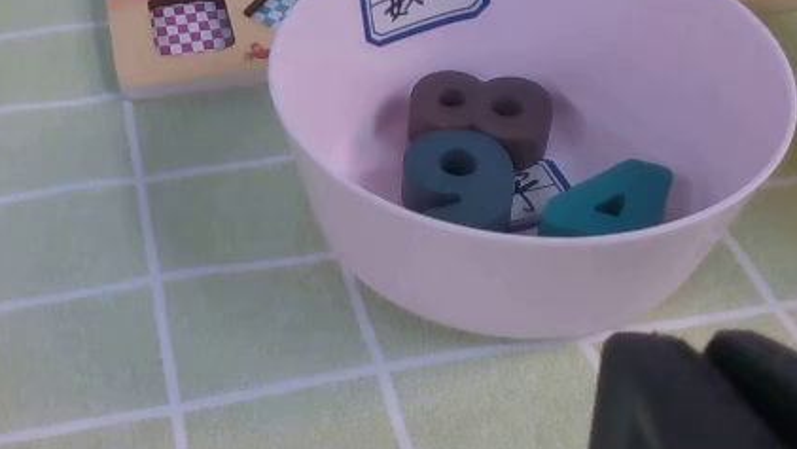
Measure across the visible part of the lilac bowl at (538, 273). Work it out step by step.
Physical size ≈ 11.0 cm
Opposite edges: (288, 134), (792, 134)
Size in pixels = 792 − 288 = 504 px
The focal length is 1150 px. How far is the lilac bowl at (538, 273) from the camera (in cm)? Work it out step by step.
Depth = focal length × physical size / size in pixels = 1150 × 11.0 / 504 = 25.1 cm
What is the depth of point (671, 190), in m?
0.30
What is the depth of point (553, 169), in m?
0.32
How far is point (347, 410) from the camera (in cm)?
26.4
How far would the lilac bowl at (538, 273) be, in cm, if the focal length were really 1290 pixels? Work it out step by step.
Depth = focal length × physical size / size in pixels = 1290 × 11.0 / 504 = 28.2 cm
